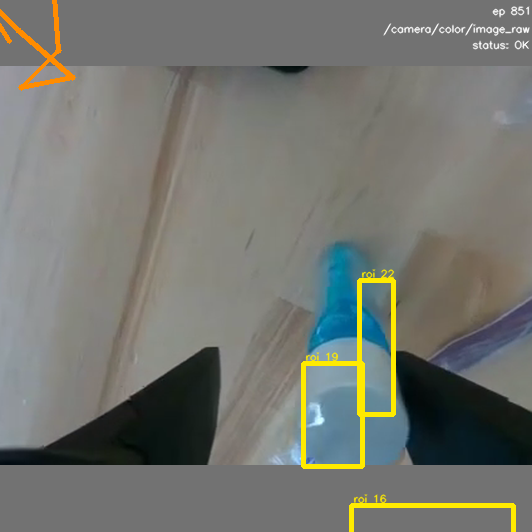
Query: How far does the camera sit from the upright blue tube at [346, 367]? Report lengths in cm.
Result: 8.3
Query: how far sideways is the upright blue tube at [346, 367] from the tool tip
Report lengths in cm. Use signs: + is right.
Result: +0.6
